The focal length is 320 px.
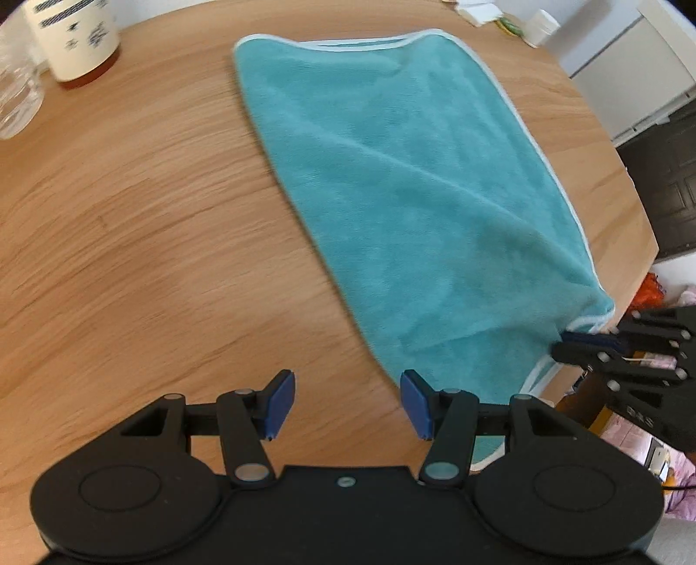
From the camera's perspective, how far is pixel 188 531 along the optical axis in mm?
38

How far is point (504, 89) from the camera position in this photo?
0.294m

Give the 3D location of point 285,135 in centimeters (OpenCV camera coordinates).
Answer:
(-4.2, -10.1, 18.6)

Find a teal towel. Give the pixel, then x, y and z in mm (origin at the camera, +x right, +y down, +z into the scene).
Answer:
(404, 183), at (34, -73, 201)

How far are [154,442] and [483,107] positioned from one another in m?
0.332

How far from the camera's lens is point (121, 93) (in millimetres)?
169

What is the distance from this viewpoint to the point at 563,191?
0.264m

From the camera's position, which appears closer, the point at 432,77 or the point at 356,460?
the point at 356,460

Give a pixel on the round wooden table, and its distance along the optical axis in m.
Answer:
[130, 217], 0.162 m

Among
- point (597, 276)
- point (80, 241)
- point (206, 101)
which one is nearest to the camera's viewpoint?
point (80, 241)

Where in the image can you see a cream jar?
(72, 34)

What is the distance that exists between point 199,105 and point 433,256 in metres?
0.199

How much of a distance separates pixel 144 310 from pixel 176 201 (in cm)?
6.9

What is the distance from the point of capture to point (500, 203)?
22.9 centimetres

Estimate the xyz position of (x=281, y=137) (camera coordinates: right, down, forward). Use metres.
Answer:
(-0.044, -0.100, 0.185)

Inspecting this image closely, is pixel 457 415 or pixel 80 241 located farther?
pixel 80 241

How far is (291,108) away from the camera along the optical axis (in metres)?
0.190

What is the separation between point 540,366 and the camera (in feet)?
0.697

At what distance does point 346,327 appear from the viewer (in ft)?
0.616

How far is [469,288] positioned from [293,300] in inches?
4.52
